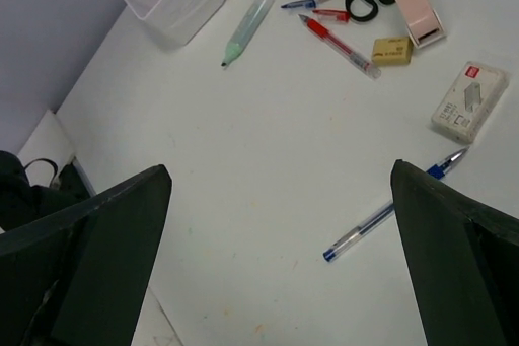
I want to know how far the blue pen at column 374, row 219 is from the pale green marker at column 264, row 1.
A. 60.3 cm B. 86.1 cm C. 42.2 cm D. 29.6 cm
D

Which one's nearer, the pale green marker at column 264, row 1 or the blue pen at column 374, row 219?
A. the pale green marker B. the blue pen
B

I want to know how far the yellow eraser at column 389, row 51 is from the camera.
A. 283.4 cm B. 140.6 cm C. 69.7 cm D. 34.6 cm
D

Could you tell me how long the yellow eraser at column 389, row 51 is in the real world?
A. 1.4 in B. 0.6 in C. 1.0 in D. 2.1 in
A

